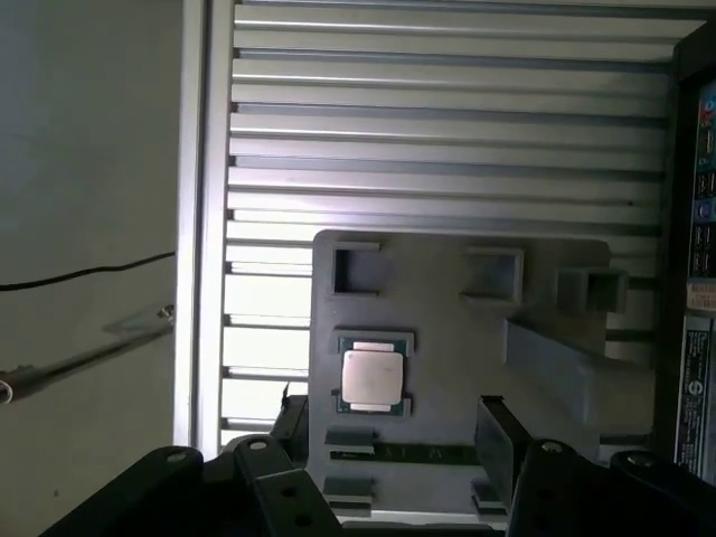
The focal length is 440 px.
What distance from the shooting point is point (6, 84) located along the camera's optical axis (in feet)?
3.841

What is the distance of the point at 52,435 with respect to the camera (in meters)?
1.202

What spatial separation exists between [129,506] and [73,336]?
1332 mm

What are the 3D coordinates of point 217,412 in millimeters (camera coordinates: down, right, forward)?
(106, -108, 337)

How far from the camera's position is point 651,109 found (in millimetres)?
321

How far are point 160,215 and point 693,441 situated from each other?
1185 mm

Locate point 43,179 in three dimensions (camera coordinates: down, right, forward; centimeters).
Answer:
(-25.3, -84.9, 117.5)

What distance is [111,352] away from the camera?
593 mm

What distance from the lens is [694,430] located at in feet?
1.014

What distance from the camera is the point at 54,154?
1173 mm

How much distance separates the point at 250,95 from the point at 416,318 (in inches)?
8.10

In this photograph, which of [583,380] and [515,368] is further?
[515,368]

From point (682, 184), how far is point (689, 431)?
174 millimetres

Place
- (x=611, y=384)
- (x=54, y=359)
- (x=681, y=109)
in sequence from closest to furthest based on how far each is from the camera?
(x=611, y=384) < (x=681, y=109) < (x=54, y=359)

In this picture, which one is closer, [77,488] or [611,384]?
[611,384]

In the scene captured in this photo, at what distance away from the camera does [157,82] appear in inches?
45.80

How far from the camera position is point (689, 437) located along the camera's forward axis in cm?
30.9

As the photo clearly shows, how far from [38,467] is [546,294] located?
57.10 inches

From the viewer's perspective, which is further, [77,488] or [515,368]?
[77,488]

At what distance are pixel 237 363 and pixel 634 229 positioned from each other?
31.4 cm

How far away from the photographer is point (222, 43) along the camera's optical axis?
326 mm

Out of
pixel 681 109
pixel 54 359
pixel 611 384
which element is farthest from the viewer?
pixel 54 359

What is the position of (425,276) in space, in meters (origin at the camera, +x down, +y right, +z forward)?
(0.002, 0.049, 0.323)
